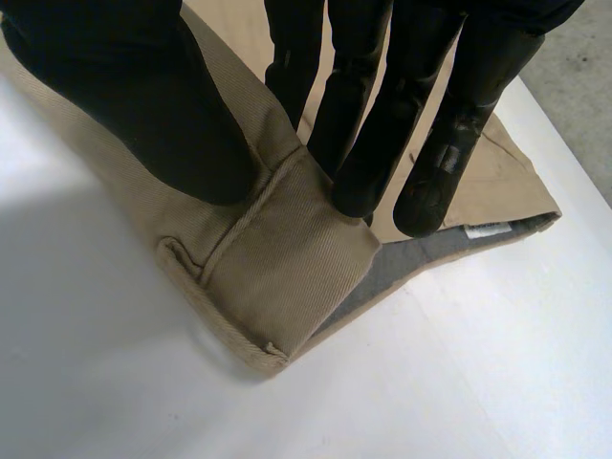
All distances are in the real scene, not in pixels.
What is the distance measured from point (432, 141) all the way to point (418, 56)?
0.025 metres

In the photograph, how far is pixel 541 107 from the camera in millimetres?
598

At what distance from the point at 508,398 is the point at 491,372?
19mm

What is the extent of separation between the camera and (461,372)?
0.212 meters

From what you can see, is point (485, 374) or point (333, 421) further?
point (485, 374)

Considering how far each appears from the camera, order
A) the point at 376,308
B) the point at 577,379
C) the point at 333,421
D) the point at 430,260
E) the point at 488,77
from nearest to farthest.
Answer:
the point at 488,77, the point at 333,421, the point at 376,308, the point at 430,260, the point at 577,379

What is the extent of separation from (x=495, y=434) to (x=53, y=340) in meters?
0.224

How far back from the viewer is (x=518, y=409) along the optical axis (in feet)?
0.752

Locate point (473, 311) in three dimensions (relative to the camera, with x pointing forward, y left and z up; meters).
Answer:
(0.243, -0.111, -0.055)

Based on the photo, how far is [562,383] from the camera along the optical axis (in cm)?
27.1

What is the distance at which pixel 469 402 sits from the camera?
207 millimetres

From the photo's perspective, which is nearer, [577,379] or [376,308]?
[376,308]

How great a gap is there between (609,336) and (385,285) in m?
0.296

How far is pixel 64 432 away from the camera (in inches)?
4.27

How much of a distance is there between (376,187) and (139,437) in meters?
0.108

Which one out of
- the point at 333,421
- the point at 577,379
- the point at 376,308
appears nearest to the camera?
the point at 333,421

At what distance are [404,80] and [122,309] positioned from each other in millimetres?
120

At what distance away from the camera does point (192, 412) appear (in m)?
0.129

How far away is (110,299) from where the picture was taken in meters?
0.128

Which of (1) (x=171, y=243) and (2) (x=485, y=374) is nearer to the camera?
(1) (x=171, y=243)

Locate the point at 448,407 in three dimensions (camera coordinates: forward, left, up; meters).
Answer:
(0.196, -0.076, -0.095)

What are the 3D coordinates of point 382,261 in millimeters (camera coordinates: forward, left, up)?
(209, -45, -20)

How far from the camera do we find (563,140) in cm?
59.3
